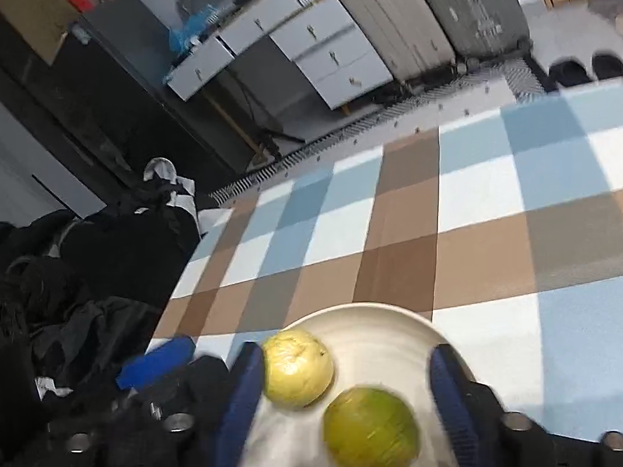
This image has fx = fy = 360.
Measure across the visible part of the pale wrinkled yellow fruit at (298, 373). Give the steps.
Physical size ≈ 4.7 cm
Opposite edges: (296, 329), (301, 407)
Apparent size = √((301 - 296)² + (407 - 329)²) = 78 px
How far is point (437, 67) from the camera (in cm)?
132.9
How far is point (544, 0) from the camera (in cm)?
128.9
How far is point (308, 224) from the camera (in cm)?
36.6
